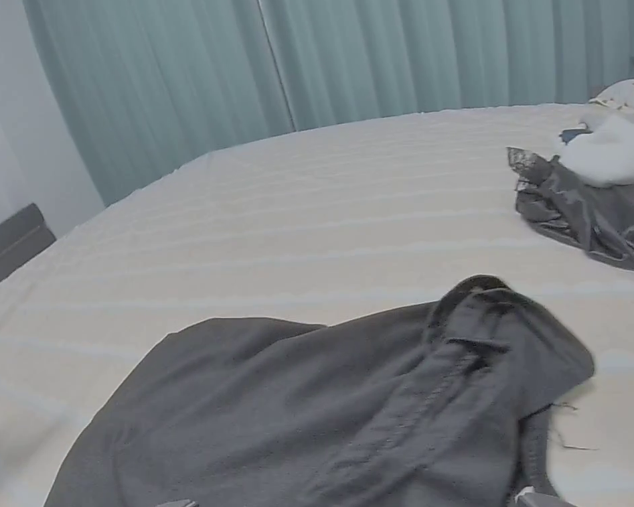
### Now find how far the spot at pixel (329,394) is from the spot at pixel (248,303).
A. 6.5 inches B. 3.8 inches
A

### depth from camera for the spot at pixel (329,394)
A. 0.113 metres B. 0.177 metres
B

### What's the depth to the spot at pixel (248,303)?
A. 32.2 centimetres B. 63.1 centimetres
A

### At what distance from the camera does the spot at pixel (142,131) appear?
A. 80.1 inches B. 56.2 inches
A

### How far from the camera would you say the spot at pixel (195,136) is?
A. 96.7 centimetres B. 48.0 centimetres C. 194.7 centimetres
C

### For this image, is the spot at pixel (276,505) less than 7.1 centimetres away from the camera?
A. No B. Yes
A

